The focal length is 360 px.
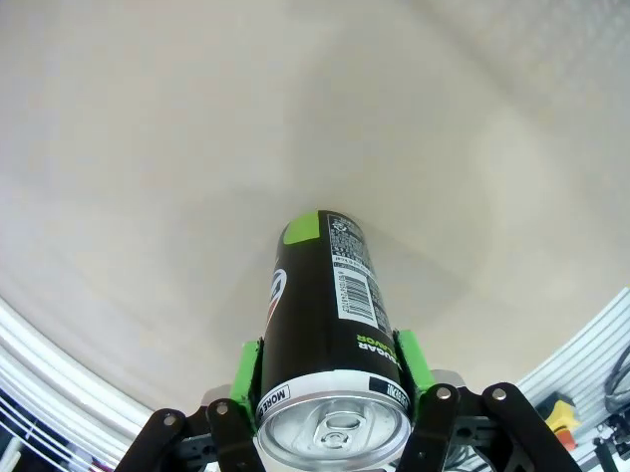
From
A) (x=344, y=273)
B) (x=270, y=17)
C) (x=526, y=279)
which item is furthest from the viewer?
(x=526, y=279)

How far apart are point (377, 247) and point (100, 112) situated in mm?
211

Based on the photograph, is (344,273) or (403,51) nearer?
(344,273)

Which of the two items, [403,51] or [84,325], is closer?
[403,51]

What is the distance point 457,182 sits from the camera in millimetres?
212

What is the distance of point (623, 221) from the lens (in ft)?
0.683

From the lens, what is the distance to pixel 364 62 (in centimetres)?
18.6

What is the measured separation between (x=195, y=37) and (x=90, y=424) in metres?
0.477

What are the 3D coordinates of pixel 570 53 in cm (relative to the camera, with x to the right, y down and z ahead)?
(15.9, -11.8, 16.5)

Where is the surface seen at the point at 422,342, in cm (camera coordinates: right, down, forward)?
(8.5, 8.4, 26.9)

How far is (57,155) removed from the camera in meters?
0.220

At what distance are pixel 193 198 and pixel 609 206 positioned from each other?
30.0cm

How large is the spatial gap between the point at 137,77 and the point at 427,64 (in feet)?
0.578

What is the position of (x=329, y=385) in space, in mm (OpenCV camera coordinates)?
(4, 44, 100)

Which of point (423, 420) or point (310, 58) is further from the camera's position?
point (310, 58)

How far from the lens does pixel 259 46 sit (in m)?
0.186

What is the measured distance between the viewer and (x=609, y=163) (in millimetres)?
192

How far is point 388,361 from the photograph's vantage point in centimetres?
11.4

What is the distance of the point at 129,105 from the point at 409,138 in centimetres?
17.8

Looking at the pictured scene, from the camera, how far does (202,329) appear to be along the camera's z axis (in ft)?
0.916

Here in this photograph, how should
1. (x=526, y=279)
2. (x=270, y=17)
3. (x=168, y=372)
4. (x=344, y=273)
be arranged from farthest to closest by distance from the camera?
(x=168, y=372) → (x=526, y=279) → (x=270, y=17) → (x=344, y=273)

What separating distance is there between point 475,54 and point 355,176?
105 mm

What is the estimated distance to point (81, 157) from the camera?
0.723ft
